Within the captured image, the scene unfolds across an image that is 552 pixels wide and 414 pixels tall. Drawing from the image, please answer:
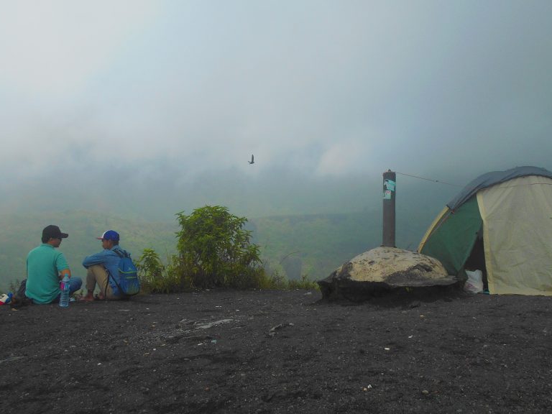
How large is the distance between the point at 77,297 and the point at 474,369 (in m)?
7.44

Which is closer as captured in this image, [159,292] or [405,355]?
[405,355]

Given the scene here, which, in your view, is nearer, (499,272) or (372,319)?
(372,319)

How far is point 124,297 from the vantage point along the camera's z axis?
8327 millimetres

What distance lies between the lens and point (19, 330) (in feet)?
18.7

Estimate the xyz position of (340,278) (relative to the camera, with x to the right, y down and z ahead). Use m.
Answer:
(1.08, 1.19, 6.98)

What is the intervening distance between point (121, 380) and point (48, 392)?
0.51 metres

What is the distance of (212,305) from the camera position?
784cm

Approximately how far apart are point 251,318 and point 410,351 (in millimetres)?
2859

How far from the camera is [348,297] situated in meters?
6.92

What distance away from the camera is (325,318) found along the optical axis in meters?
5.46

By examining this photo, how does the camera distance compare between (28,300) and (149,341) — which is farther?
(28,300)

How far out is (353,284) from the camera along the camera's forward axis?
680 centimetres

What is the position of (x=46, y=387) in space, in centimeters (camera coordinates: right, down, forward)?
(-181, 143, 349)

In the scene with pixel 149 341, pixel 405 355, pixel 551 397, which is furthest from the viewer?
pixel 149 341

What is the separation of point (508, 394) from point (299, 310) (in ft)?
13.2

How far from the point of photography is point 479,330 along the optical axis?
4.32 m

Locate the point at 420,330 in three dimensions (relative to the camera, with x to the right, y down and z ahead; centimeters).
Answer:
(157, 134, 448)

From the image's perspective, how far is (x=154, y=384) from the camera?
3.33 meters

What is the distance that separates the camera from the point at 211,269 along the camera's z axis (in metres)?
10.1

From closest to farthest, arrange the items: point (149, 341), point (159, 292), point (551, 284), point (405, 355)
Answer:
point (405, 355), point (149, 341), point (551, 284), point (159, 292)

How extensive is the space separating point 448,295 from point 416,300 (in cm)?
67

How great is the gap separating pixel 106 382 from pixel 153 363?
0.47m
